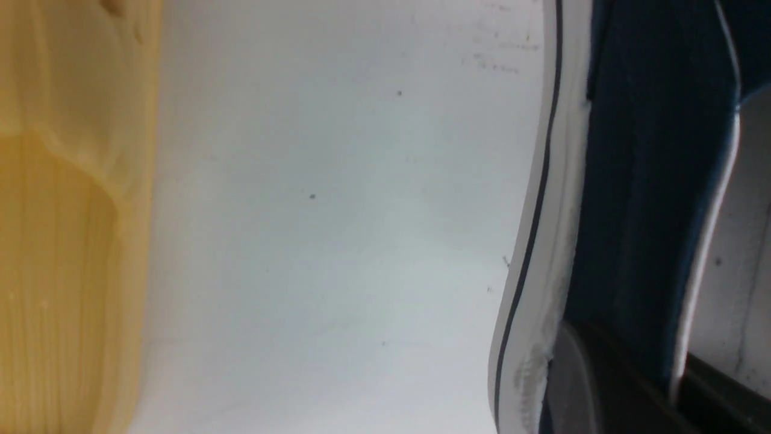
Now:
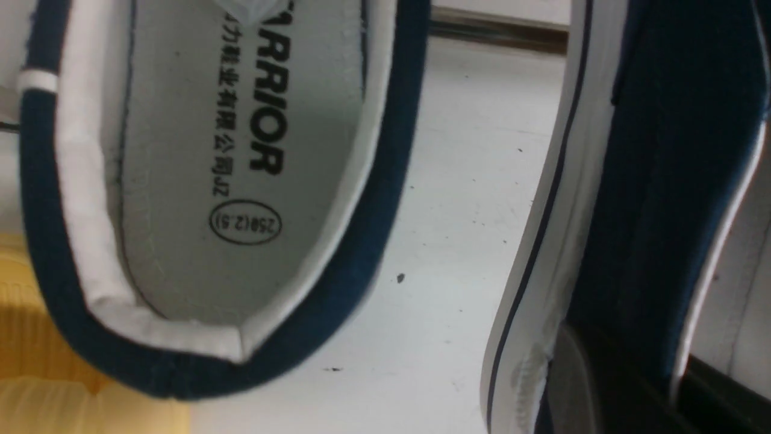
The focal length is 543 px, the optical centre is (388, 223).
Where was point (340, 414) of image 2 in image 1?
out of view
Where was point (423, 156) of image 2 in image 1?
out of view
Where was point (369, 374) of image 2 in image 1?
out of view
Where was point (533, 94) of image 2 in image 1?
out of view
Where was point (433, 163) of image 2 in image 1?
out of view
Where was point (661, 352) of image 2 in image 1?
on the gripper
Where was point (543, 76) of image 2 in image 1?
out of view
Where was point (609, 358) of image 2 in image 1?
on the gripper
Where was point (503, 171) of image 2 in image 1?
out of view
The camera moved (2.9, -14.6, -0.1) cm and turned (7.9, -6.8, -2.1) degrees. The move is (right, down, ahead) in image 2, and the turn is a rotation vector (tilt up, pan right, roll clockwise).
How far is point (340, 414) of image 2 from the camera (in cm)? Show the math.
Match in image 1: out of view, so can't triangulate
Depth ≈ 22.6 cm
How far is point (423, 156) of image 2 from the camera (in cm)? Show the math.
Match in image 1: out of view, so can't triangulate
Depth ≈ 23.8 cm
